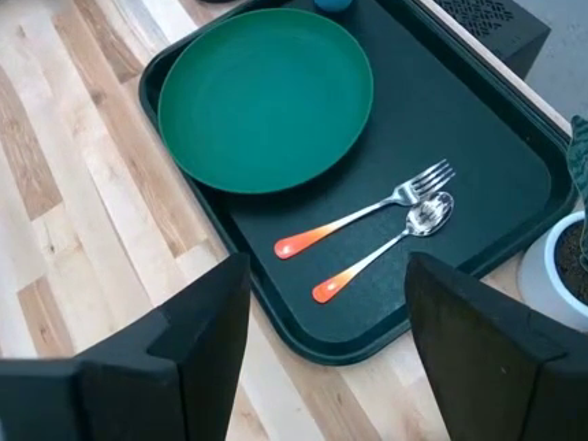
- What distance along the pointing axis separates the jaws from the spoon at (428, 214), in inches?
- 13.1 inches
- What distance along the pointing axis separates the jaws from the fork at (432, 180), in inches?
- 14.3 inches
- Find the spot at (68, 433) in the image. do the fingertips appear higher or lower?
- higher
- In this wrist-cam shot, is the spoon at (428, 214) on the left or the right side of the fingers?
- right
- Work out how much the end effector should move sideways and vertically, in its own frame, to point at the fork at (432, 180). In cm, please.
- 15.2 centimeters to the right / 9.8 centimeters down
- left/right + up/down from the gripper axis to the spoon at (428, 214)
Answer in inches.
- 5.6 inches to the right / 4.9 inches down
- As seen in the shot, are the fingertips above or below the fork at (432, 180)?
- below
